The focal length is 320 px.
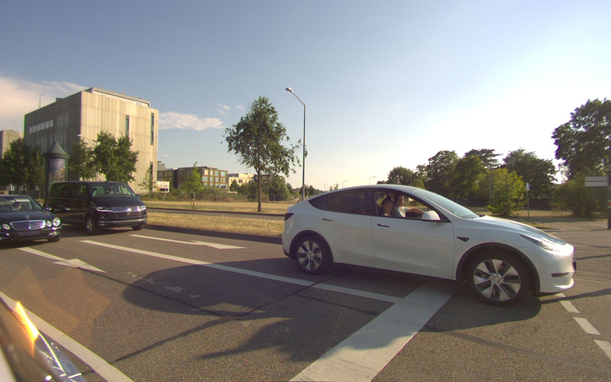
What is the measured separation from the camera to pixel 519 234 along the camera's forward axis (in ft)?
13.6

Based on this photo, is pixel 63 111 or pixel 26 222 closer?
pixel 26 222

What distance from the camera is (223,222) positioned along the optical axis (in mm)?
14466

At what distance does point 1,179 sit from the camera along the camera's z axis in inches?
2951

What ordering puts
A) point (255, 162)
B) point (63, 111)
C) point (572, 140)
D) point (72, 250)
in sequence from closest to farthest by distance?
1. point (72, 250)
2. point (255, 162)
3. point (572, 140)
4. point (63, 111)

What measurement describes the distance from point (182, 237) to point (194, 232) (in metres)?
0.99

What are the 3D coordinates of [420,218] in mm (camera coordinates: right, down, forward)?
(1774, 411, 4713)

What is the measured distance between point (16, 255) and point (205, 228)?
517 centimetres

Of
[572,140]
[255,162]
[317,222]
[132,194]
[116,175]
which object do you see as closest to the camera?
[317,222]

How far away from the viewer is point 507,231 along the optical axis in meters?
4.22

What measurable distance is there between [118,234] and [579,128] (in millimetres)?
73797

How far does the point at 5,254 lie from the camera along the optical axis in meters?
7.49

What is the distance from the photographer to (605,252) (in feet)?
25.3

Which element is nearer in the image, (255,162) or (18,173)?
(255,162)

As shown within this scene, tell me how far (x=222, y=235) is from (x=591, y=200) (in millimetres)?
28459

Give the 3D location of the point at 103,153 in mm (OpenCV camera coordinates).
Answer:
(-28314, -5037, 45502)

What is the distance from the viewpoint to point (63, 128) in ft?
247

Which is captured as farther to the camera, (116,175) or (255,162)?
(116,175)

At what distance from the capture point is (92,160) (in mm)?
45134

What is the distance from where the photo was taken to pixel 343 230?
5.31 meters

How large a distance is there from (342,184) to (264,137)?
2430 cm

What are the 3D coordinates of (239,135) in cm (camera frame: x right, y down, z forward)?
(-564, -491, 2934)

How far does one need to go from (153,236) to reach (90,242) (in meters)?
1.79
